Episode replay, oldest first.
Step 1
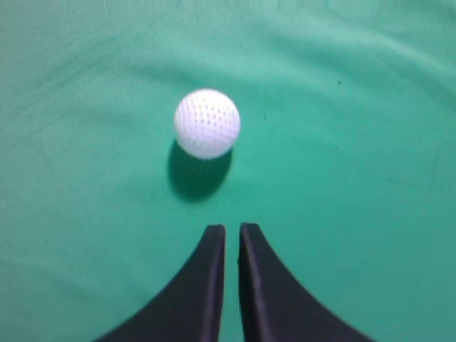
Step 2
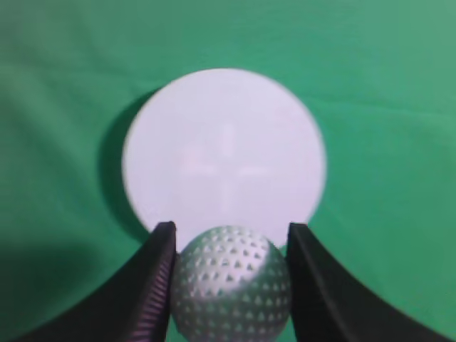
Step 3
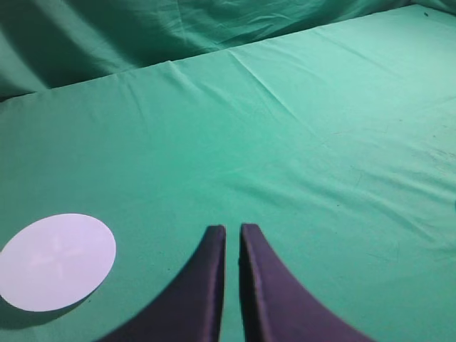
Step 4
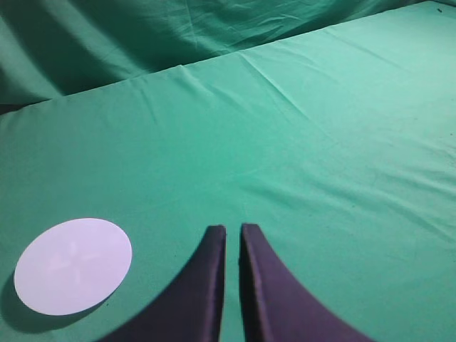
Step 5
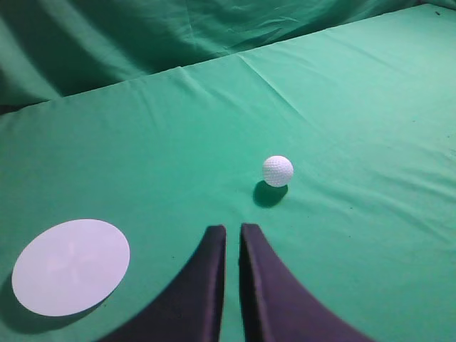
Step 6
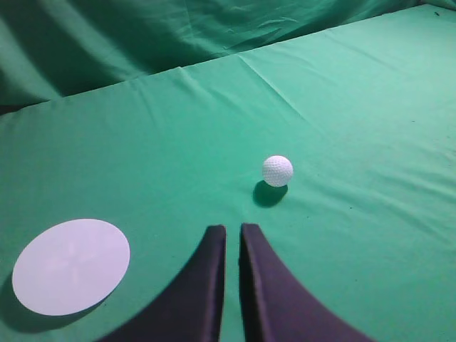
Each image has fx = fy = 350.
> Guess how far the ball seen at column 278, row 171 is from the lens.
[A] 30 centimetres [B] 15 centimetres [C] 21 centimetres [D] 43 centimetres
D
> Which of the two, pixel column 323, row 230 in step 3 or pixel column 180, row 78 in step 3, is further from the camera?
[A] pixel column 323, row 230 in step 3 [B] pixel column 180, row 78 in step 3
B
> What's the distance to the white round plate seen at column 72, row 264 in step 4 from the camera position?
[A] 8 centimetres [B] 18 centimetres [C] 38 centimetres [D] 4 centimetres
C
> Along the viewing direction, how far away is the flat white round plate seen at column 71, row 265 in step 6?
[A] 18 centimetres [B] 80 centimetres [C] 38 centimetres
C
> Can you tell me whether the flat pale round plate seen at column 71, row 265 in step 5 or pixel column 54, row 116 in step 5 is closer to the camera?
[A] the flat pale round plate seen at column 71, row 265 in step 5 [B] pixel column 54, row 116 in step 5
A
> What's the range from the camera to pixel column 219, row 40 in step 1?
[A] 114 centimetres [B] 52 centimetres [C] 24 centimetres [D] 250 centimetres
C
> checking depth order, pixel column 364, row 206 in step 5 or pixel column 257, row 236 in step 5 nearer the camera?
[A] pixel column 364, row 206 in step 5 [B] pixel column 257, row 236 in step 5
B
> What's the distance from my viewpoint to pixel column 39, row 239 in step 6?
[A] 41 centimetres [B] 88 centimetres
A
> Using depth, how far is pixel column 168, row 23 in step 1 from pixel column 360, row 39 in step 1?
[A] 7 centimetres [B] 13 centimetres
B
